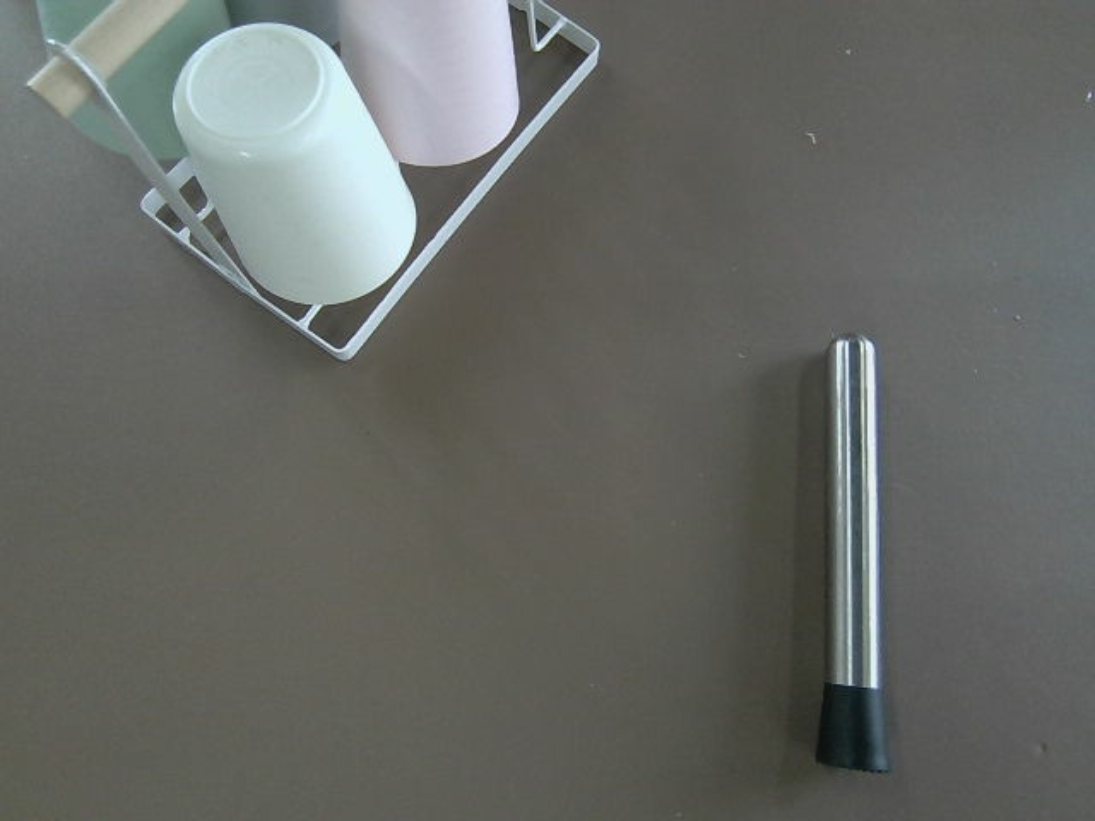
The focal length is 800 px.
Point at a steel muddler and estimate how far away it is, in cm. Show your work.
Pixel: (851, 548)
Endpoints: (852, 337), (852, 768)
Size in the image = 768 − 337 = 431 px
Physical size ≈ 20.7 cm
Distance = focal length × physical size ÷ size in the image = 800 × 20.7 ÷ 431 = 38.4 cm
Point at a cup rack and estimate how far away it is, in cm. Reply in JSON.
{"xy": [349, 353], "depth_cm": 39.7}
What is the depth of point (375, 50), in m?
0.290
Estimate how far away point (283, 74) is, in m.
0.254
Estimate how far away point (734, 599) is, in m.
0.386
